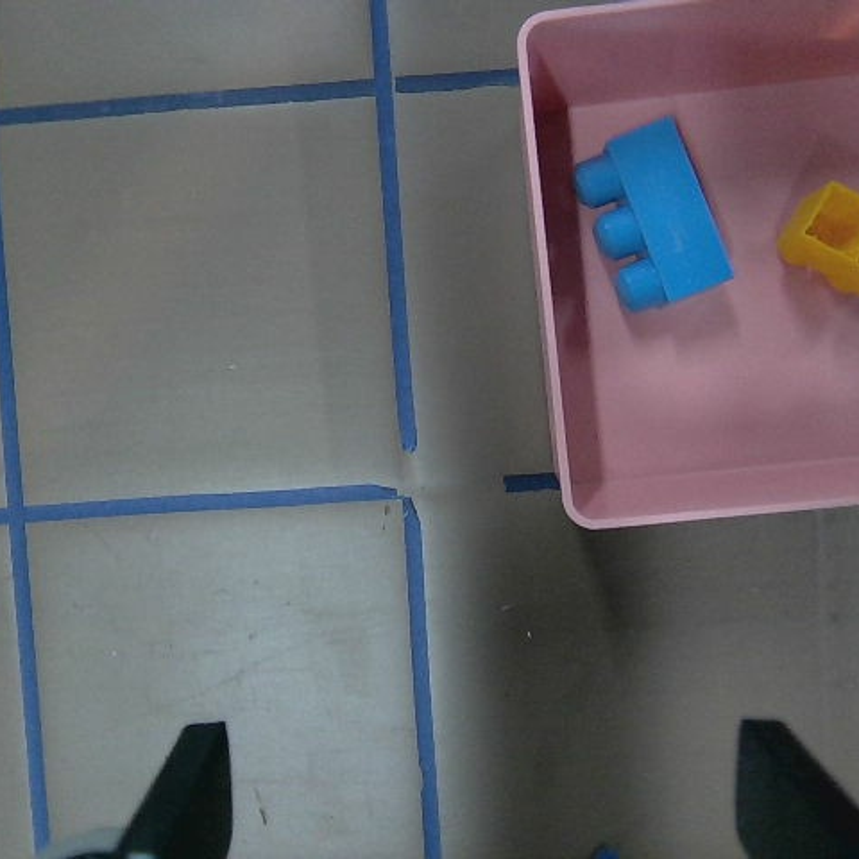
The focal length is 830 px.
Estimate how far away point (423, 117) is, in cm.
48.8
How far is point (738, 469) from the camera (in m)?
0.486
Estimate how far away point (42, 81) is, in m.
0.495
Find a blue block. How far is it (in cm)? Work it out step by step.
Location: (663, 224)
Endpoints: (617, 136), (682, 297)
Size in the image = √((682 - 617)² + (297 - 136)²) = 174 px
Physical size ≈ 9.4 cm
Distance from the camera = focal length · physical size / size in the image = 830 · 9.4 / 174 = 44.8 cm
